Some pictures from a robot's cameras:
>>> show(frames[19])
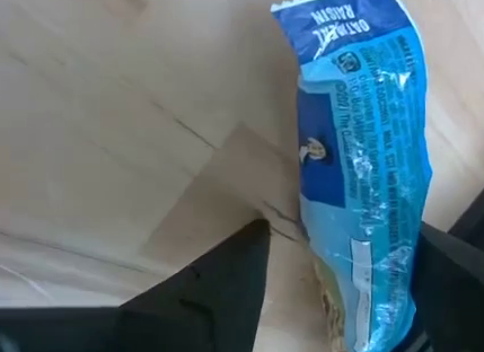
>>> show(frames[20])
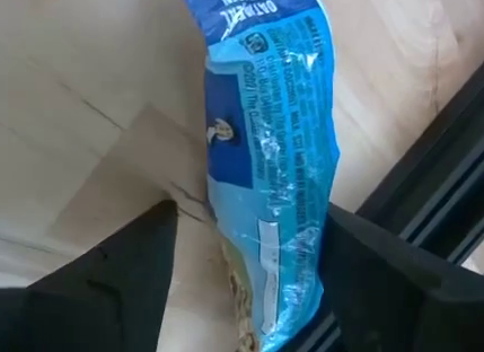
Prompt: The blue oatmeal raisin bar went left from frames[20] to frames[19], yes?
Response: no

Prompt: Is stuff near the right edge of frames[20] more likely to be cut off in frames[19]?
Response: yes

